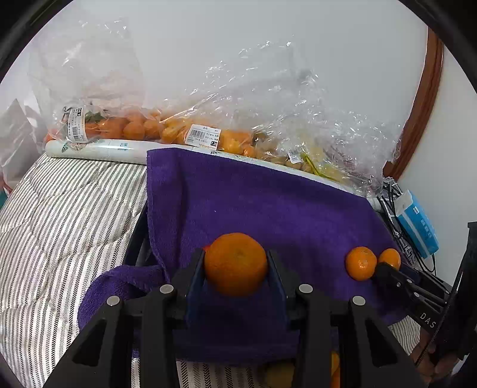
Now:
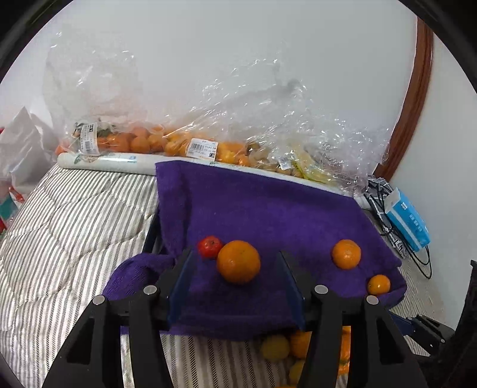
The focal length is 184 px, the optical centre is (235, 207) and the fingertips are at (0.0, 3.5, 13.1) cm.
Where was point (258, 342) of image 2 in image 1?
[262, 370]
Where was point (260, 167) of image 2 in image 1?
[267, 159]
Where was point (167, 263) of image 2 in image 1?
[154, 276]
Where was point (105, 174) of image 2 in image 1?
[93, 163]
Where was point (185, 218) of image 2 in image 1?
[180, 215]
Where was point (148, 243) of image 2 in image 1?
[131, 248]
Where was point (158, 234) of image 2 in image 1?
[145, 237]
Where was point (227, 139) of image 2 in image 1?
[231, 126]
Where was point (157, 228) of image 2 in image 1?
[144, 229]
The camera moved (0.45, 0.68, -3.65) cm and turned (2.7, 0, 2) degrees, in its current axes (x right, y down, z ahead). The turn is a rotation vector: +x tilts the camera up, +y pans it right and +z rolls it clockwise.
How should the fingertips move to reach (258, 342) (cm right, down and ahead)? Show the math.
Match in image 1: (262, 370)
Lens distortion: too large to triangulate
Estimated depth: about 13.0 cm
Right of the camera: about 2.1 cm
Down from the camera: about 12.0 cm
Offset = (right, down, depth) - fingertips = (2.1, 12.0, 13.0) - (0.0, 3.5, 13.1) = (2.1, 8.5, -0.1) cm
Between the fingers? no
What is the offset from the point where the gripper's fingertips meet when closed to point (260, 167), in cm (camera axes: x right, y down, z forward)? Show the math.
Match in image 1: (267, 159)
Lens distortion: small
Without the rotation = (267, 159) rotated by (-2.7, 0, -2) degrees = (265, 167)
Shift in x = 265 - 260 = 5 px, too small to triangulate
Estimated depth: about 32.4 cm
Right of the camera = (x - centre x) * depth / focal length = (260 - 235) * 32.4 / 184 = 4.4 cm
Down from the camera = (y - centre y) * depth / focal length = (167 - 207) * 32.4 / 184 = -7.0 cm
Offset = (right, down, depth) - fingertips = (4.4, -7.0, 32.4) - (0.0, 3.5, 13.1) = (4.4, -10.5, 19.3) cm
Between the fingers? no
